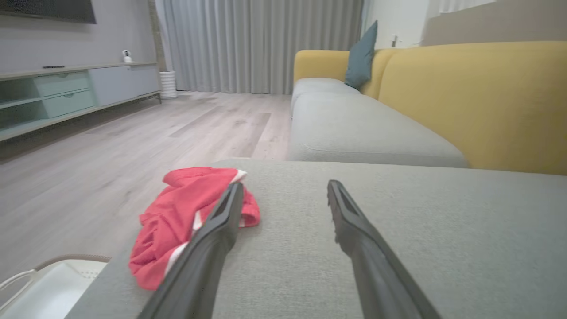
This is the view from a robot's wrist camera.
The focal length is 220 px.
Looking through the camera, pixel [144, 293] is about 22 centimetres away.
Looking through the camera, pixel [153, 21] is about 273 centimetres away.
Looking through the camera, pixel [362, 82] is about 182 centimetres away.
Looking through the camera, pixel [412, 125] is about 89 centimetres away.
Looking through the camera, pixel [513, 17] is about 87 centimetres away.
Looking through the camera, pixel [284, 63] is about 352 centimetres away.
